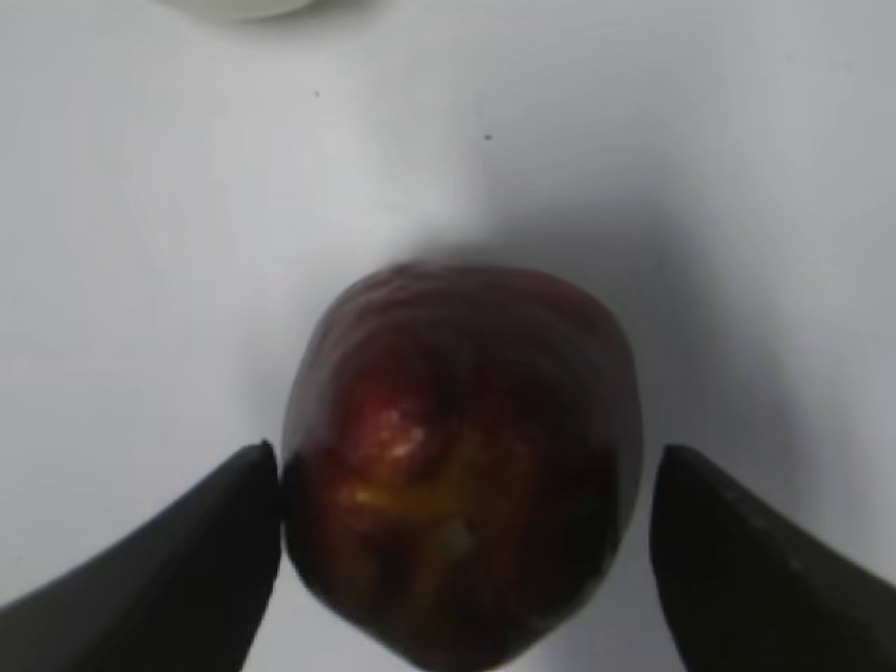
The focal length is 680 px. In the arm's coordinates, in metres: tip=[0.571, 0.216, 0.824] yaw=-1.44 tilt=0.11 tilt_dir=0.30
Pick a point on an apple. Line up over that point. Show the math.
Apple: at (462, 454)
Spot straight below the gripper: (464, 502)
Error right in the picture ≈ 0.000 m
Error up in the picture ≈ 0.020 m
Picture right, in the arm's axes = (cos(yaw), sin(yaw)) = (cos(-1.44), sin(-1.44)) = (0.130, -0.991)
Picture up, in the arm's axes = (-sin(yaw), cos(yaw)) = (0.991, 0.130)
Move = error right × picture right + error up × picture up = 0.000 × (0.130, -0.991) + 0.020 × (0.991, 0.130) = (0.020, 0.003) m
New position = tip + move = (0.571, 0.216) + (0.020, 0.003) = (0.591, 0.219) m
Distance to move = √(0.020² + 0.003²) = 0.02022 m
Lined up before moving (within 0.02 m)? 0.02022 ≥ 0.02, so no
